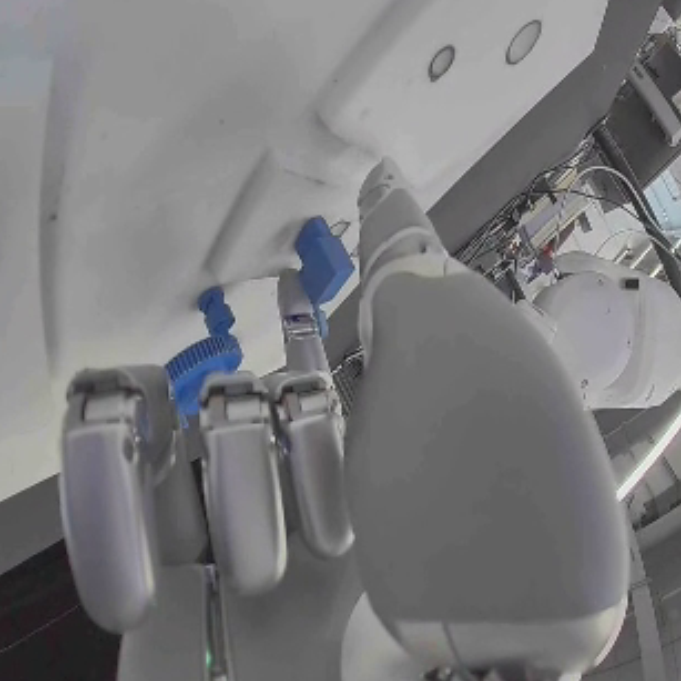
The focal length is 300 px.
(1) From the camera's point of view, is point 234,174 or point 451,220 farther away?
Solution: point 451,220
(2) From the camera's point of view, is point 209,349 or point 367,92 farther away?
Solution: point 209,349
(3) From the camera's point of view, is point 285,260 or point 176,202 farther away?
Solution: point 285,260
